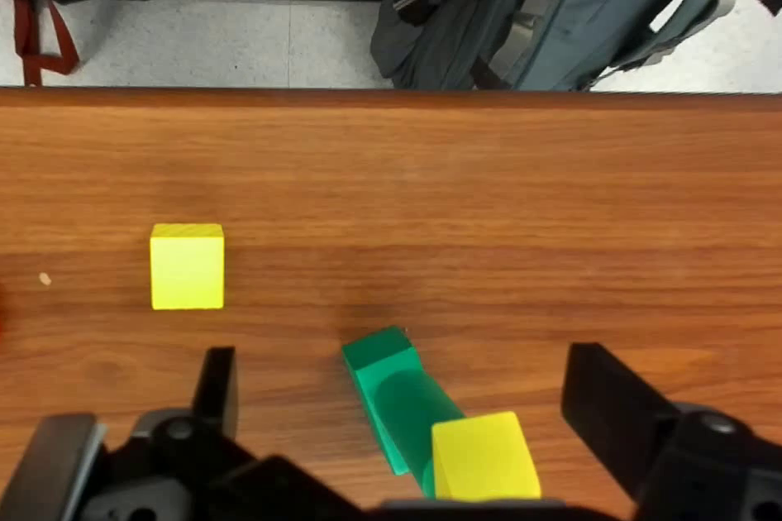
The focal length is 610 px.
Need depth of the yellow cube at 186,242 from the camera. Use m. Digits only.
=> 0.241
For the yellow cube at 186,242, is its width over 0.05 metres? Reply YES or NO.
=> NO
